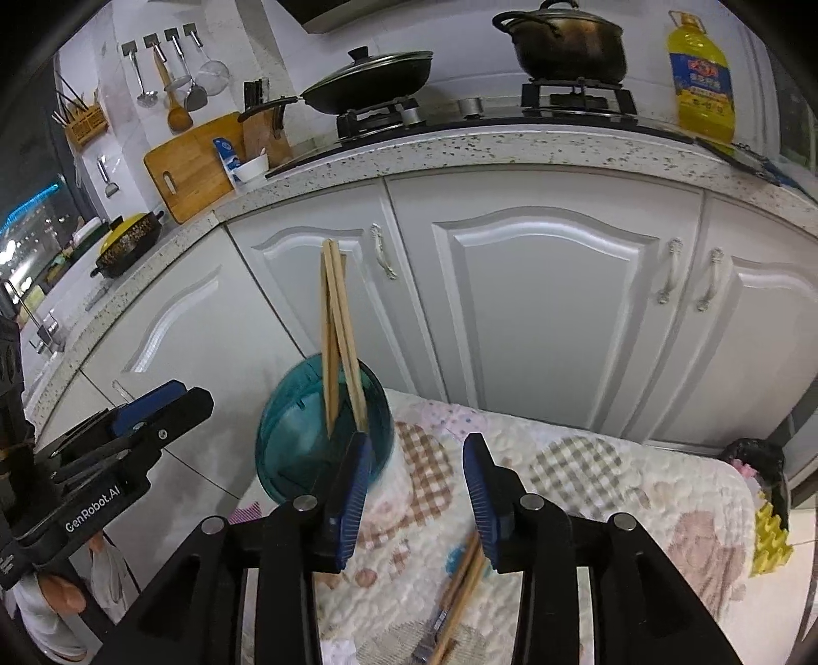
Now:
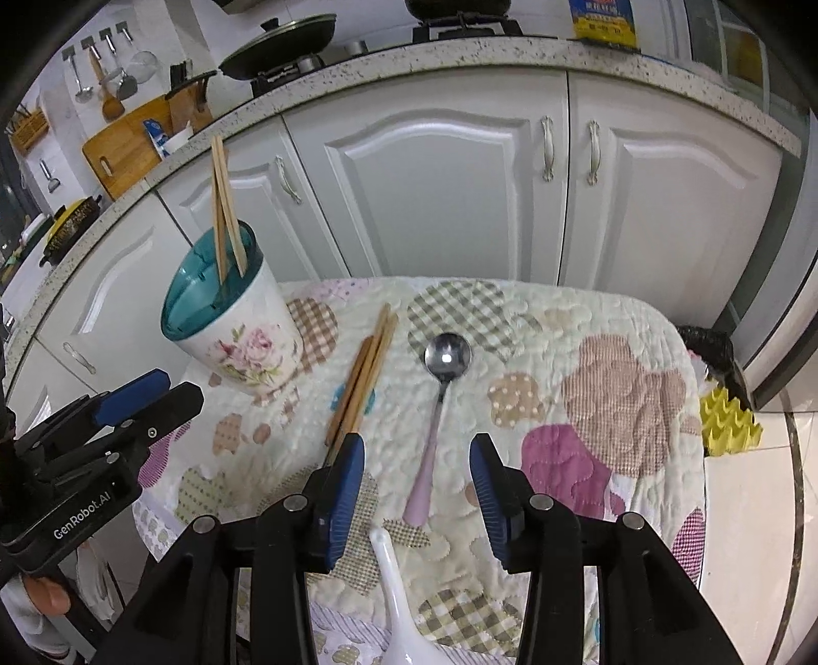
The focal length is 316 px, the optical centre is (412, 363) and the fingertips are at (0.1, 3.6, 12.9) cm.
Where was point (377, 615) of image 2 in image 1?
out of view
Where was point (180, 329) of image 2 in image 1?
[280, 473]
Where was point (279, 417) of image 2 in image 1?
[387, 565]
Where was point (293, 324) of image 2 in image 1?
[400, 454]
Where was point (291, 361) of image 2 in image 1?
[400, 504]
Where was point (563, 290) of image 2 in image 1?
[671, 460]
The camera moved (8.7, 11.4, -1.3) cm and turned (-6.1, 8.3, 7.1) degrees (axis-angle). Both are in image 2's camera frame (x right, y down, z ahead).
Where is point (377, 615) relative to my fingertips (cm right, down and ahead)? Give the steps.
Match in image 1: out of view, so can't triangulate
Depth by eye: about 16.5 cm
Right of the camera: about -2.4 cm
Down from the camera: about 17.3 cm
Offset = (right, down, depth) - fingertips = (-2.4, 17.3, 16.5) - (0.1, 3.6, 12.9) = (-2.5, 13.7, 3.6) cm
Is that point where the fingertips would close? no
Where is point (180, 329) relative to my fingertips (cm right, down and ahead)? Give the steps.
Match in image 1: (280, 473)
Lens distortion: too large to triangulate
Depth by eye: about 23.5 cm
Right of the camera: about -21.6 cm
Down from the camera: about -3.2 cm
Offset = (right, down, depth) - fingertips = (-21.6, -3.2, 23.5) - (0.1, 3.6, 12.9) = (-21.7, -6.8, 10.6) cm
Is that point where the fingertips would close? no
